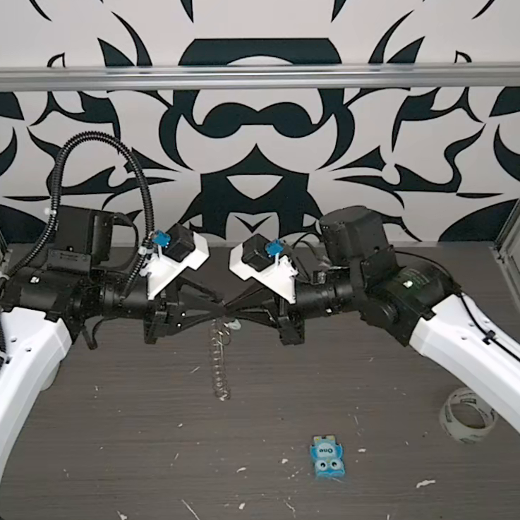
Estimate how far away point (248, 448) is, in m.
0.926
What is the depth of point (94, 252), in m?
0.609
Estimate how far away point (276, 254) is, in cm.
60.7
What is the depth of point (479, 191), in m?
1.170
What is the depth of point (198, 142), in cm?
107.0
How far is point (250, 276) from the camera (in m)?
0.618
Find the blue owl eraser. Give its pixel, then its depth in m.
(329, 456), 0.899 m
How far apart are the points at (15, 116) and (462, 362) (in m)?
0.902
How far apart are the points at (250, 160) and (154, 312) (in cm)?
59.3
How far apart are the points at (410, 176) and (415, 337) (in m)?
0.691
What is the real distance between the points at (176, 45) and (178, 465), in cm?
71.9
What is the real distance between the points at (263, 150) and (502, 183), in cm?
51.8
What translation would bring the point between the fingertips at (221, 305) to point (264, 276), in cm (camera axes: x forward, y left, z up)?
-8.2, -5.2, 3.4
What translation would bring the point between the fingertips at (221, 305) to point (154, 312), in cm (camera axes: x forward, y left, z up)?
-8.6, 7.5, -0.7
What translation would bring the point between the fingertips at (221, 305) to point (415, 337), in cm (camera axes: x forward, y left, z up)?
-14.6, -20.3, -3.2
